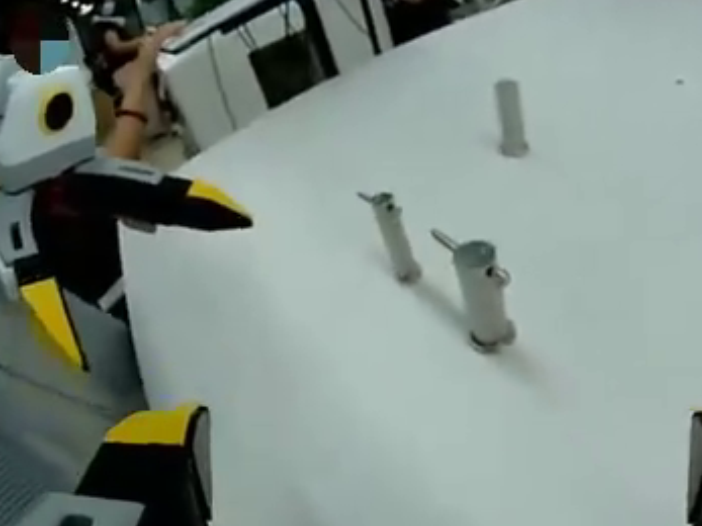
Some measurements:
Checking: how far is point (x=529, y=506) from my camera right now? Answer: approximately 6.1 in
For point (x=294, y=195) and point (x=395, y=90), which is farther from the camera? Answer: point (x=395, y=90)
At what distance from the camera does point (x=650, y=5) appear? Answer: approximately 22.2 in
Depth of point (x=217, y=108) from the viewer? Answer: approximately 80.1 in
How far back from the lens is point (x=154, y=304)? Answer: approximately 14.2 in
Can you tell how far point (x=636, y=120) is from the camera? Answer: approximately 12.5 in
What's the straight distance from point (x=154, y=304) over to point (x=395, y=90)? Answer: approximately 15.5 in
